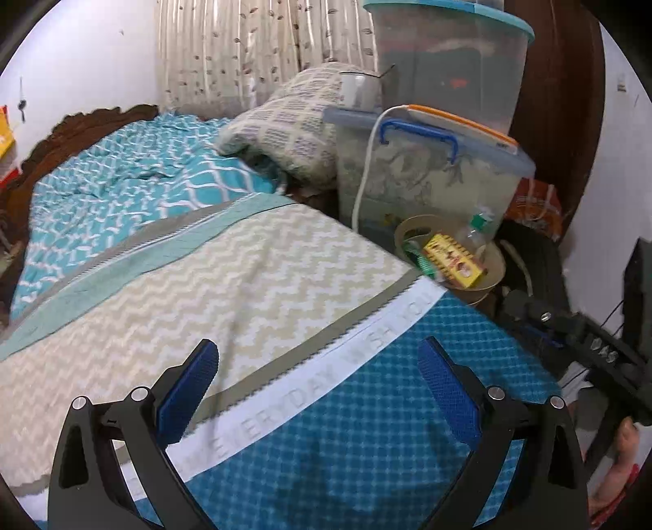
**Which of the point at (464, 298) or the point at (201, 120) is the shorter distance from the camera?**
The point at (464, 298), I think.

**distance from camera to the point at (325, 421)?**
Approximately 0.194 m.

**In this picture, how far from the camera is the point at (249, 207)?**
It's 0.476 m away.

